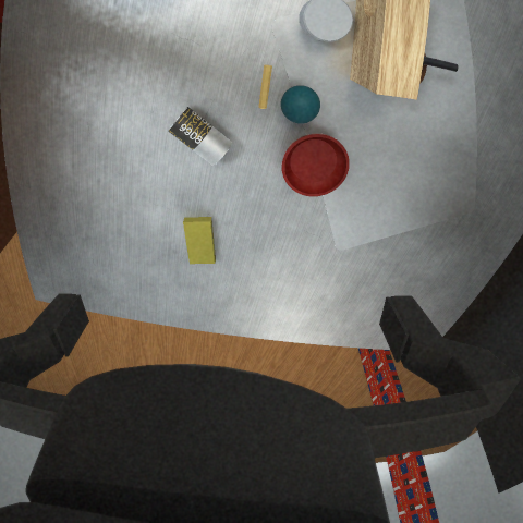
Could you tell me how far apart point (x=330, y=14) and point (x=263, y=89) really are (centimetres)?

10.4 cm.

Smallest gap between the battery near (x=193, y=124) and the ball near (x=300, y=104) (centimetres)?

6.2 cm.

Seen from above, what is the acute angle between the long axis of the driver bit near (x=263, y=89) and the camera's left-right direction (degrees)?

83 deg.

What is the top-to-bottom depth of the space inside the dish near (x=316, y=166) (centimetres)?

1.5 cm.

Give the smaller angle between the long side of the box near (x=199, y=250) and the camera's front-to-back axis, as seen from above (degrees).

3 deg.

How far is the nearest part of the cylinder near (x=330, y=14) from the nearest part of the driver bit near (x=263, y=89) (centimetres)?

4.8 cm.

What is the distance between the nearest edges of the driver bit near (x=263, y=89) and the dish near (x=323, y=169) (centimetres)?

4.6 cm.

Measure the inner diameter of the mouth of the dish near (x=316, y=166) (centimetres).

6.9 cm.

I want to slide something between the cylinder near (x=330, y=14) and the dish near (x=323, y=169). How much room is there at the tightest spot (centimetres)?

9.8 cm.

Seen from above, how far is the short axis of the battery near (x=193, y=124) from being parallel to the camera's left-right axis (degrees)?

44 deg.

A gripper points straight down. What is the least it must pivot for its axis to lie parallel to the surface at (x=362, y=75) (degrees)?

0 deg.

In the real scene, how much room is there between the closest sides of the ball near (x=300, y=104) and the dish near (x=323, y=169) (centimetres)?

1.5 cm.

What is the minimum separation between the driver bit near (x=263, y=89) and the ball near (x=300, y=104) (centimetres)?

1.6 cm.

